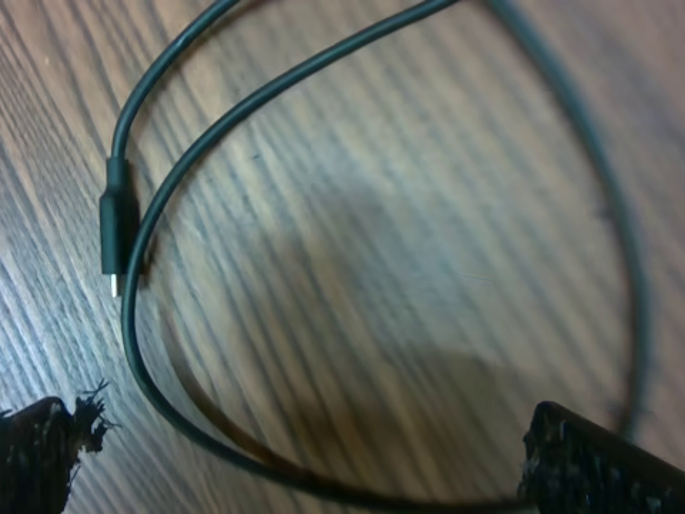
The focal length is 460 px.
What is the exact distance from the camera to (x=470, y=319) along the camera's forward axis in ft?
0.48

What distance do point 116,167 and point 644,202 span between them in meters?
0.16

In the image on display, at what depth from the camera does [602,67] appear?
0.481 feet

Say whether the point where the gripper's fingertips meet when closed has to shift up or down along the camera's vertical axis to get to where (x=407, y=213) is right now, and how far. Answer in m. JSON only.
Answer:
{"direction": "up", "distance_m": 0.048}

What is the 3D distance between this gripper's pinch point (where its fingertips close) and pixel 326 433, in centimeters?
5.4

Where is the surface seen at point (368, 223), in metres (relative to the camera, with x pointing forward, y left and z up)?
(0.144, -0.008, 0.010)

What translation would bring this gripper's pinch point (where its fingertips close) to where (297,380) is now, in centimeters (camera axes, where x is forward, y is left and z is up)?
(4.9, 0.7, -0.4)

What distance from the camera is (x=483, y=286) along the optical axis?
0.480 ft

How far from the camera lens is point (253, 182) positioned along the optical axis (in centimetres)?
14.2

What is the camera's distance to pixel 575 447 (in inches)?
3.32

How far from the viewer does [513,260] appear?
14.7 cm

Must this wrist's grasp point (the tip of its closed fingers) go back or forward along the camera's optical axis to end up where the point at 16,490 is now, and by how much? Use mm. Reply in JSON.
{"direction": "back", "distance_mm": 22}

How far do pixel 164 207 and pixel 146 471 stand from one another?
0.08 m

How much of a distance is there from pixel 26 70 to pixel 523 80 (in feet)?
0.51

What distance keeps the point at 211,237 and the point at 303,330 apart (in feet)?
0.13

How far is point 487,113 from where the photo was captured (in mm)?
145

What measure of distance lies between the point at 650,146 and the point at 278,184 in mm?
114

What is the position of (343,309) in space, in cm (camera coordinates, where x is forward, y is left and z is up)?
(14.4, 0.0, -1.6)

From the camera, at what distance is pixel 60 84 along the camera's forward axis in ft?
0.45

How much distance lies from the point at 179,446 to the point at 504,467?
102 mm

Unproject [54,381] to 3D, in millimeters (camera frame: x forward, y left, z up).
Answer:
(140, 91, -40)

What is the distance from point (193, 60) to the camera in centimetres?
14.0
